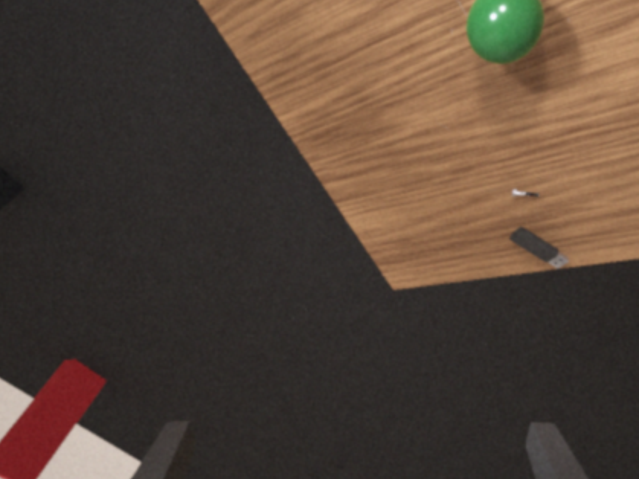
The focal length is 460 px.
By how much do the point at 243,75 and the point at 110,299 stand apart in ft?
5.146

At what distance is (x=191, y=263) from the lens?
1855 mm

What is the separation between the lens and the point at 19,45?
1343 mm

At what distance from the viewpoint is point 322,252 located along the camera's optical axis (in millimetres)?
1544

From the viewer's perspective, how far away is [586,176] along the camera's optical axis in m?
0.298

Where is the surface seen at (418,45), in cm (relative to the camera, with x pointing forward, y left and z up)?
(27.8, -6.1, 12.0)

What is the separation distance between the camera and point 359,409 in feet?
7.687

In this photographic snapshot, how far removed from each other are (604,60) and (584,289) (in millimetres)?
1214

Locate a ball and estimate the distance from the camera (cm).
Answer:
[505, 22], 21.7 cm

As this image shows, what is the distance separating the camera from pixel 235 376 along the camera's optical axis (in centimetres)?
252.0

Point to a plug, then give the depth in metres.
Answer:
(539, 247), 0.345 metres

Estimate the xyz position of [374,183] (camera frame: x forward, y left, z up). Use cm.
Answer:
(36.8, -4.5, 4.5)

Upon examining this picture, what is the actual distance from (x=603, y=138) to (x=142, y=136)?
4.516 feet

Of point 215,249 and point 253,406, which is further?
point 253,406

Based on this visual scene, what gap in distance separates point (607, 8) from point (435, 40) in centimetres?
9.4

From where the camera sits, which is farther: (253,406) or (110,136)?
(253,406)

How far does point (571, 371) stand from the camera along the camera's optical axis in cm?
155.8

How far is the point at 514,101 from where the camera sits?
11.04 inches
